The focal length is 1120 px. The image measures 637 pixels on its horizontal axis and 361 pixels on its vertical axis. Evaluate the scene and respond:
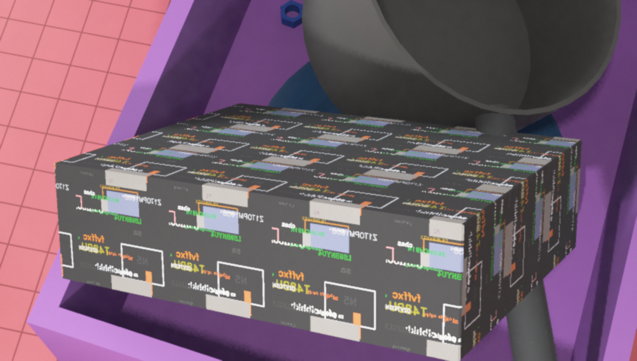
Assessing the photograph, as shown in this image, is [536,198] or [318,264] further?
[536,198]

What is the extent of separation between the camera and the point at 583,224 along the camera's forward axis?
0.724 m

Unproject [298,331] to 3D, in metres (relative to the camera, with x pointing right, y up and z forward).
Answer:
(-0.012, -0.094, 0.696)

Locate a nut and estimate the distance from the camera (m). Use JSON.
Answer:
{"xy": [288, 8], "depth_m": 0.786}

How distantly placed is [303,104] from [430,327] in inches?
11.80

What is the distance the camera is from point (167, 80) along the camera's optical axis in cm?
65.0

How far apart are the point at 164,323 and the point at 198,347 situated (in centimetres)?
2.7

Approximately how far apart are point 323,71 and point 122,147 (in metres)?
0.146

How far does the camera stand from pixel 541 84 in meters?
0.716

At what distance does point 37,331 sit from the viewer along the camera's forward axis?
23.22 inches

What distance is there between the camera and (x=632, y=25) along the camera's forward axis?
2.577 feet

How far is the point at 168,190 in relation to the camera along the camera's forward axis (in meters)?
0.523

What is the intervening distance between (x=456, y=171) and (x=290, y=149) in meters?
0.093

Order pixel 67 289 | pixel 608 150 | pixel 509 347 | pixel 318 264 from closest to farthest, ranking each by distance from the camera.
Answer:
pixel 318 264 → pixel 67 289 → pixel 509 347 → pixel 608 150

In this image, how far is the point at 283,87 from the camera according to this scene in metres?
0.741

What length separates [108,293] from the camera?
66.2 cm

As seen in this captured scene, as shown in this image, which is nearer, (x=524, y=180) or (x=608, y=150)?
(x=524, y=180)

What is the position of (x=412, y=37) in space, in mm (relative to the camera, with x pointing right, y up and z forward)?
(60, 91, 713)
